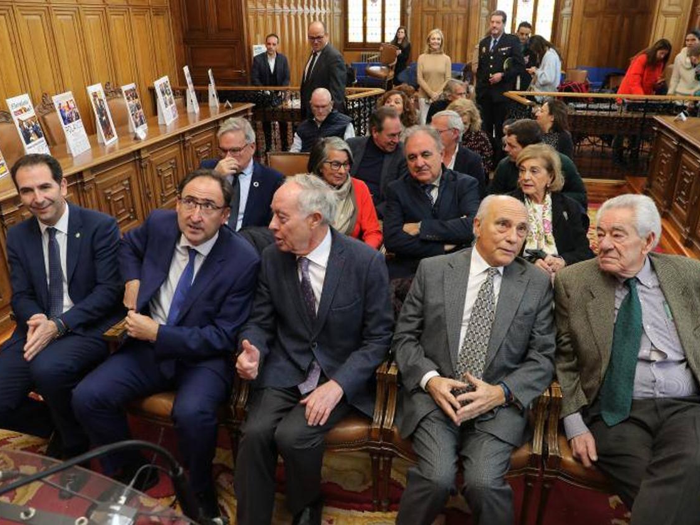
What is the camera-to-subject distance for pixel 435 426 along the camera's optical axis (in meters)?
1.83

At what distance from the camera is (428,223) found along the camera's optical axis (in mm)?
2707

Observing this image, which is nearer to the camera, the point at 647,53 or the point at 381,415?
the point at 381,415

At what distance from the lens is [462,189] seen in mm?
2825

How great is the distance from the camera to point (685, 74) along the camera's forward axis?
632 cm

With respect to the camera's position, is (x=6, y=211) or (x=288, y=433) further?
(x=6, y=211)

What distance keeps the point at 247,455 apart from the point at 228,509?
405 mm

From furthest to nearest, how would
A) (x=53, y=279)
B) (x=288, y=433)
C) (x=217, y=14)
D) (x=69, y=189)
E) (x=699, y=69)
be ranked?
1. (x=217, y=14)
2. (x=699, y=69)
3. (x=69, y=189)
4. (x=53, y=279)
5. (x=288, y=433)

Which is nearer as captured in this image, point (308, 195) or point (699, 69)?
point (308, 195)

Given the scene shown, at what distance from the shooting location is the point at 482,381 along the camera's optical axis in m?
1.84

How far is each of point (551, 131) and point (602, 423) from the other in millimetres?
2695

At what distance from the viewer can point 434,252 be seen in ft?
8.92

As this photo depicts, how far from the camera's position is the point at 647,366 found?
6.08ft

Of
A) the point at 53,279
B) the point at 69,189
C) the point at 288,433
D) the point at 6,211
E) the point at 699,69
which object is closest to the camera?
the point at 288,433

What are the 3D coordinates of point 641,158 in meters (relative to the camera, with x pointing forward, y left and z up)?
(7.38, -3.90, 1.39)

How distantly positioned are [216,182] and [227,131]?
1010 millimetres

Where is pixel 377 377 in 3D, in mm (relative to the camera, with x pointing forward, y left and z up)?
(1943, -97, -402)

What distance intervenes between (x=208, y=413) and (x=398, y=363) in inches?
27.0

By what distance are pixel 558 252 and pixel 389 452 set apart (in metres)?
1.39

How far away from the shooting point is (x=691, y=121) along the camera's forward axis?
4.99 meters

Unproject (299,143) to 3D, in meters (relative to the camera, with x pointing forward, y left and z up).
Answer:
(4.26, 0.38, 0.91)

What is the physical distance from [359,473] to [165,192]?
3547 millimetres

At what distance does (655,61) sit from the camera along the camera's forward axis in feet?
21.8
